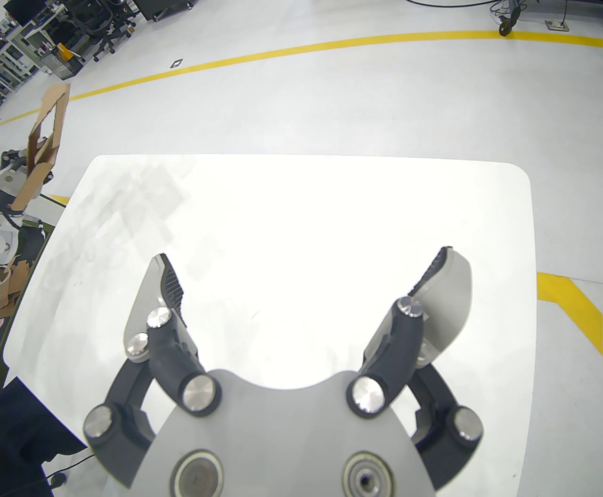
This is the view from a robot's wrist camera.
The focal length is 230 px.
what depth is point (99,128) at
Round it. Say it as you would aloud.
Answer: One hundred ninety-six centimetres.
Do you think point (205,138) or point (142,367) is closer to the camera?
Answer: Point (142,367).
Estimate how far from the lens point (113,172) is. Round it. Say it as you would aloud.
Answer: Fifty-eight centimetres.
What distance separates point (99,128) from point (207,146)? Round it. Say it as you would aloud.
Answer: One hundred thirty-seven centimetres.
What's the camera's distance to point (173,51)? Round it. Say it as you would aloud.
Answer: Two hundred seventeen centimetres.
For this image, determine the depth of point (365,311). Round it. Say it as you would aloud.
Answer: Thirty centimetres.
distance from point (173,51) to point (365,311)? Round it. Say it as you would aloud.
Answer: Three hundred three centimetres.
